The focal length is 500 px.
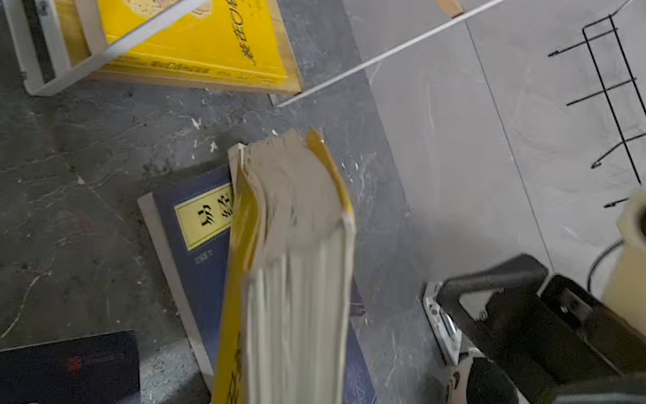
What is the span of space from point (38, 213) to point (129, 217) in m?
0.061

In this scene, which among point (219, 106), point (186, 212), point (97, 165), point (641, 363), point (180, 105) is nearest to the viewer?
point (641, 363)

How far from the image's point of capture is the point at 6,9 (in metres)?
0.266

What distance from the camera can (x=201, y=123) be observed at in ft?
1.324

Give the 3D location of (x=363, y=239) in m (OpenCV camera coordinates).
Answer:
(0.049, 0.041, 0.640)

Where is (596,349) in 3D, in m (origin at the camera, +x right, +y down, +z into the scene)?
(0.150, 0.075, 0.293)

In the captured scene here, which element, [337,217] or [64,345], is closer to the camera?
[337,217]

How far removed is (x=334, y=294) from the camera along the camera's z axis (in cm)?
6.6

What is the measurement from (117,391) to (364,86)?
0.669 metres

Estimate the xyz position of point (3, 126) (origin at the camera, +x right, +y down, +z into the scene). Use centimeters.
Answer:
(-17.0, -3.8, 25.1)

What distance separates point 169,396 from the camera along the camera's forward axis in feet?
1.001

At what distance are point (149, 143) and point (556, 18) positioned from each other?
2.302ft

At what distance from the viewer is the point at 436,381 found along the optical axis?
728 mm

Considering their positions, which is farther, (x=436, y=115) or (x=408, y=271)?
(x=436, y=115)

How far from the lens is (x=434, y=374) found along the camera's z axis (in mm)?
729

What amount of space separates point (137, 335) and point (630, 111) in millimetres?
763

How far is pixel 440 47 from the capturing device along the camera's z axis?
2.837 feet

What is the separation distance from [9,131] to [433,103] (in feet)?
2.406

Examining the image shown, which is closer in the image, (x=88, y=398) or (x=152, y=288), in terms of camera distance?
(x=88, y=398)

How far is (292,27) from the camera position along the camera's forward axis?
24.98 inches

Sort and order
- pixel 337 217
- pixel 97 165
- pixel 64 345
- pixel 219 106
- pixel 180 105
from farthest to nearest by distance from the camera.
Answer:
pixel 219 106
pixel 180 105
pixel 97 165
pixel 64 345
pixel 337 217

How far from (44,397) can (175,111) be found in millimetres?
215

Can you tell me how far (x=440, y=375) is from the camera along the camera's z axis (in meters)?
0.752
